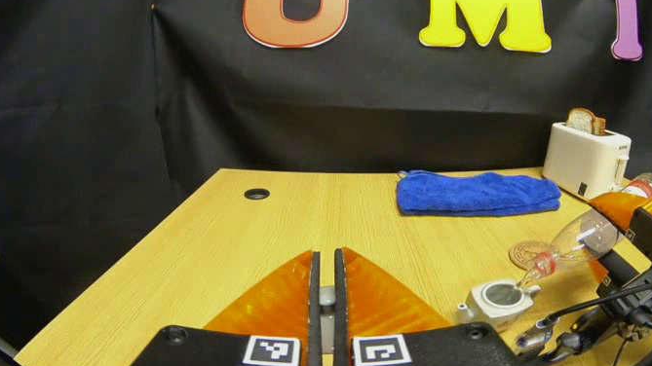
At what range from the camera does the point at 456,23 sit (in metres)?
0.562

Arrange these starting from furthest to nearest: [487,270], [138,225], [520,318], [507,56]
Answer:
[138,225] → [507,56] → [487,270] → [520,318]

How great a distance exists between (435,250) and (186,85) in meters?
0.734

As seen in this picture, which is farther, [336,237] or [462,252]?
[336,237]

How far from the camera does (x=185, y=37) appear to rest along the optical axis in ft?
2.130

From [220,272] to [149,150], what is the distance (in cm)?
52.7

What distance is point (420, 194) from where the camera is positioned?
1.830ft

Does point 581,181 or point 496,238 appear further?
point 581,181

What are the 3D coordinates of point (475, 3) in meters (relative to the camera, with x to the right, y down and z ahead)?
(0.346, -0.445, 0.526)

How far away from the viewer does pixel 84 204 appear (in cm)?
59.0

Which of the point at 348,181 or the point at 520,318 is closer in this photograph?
the point at 520,318

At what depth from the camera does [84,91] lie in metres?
0.523

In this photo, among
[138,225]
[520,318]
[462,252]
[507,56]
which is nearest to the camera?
[520,318]

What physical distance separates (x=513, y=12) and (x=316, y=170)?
2.166 ft

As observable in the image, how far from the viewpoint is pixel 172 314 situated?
0.289m

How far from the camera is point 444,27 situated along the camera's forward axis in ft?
1.876

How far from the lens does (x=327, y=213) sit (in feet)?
1.821

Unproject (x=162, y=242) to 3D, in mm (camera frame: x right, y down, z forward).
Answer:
(-248, 116, 423)

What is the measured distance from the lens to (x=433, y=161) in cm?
71.1

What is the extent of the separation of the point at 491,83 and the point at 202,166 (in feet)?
2.583

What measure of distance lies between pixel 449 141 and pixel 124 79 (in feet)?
2.681

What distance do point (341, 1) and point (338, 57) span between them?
0.159 m

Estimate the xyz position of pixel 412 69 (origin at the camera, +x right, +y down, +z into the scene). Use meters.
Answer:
(0.196, -0.281, 0.623)
